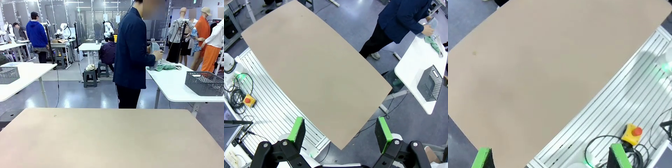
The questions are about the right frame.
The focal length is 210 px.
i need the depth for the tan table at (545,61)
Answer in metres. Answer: 0.855
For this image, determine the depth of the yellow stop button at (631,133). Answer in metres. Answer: 0.869
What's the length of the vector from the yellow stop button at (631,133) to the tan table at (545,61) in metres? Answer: 0.494
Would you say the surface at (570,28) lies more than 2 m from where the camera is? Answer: no
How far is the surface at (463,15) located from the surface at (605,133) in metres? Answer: 1.809
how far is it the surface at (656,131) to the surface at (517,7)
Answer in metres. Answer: 0.913
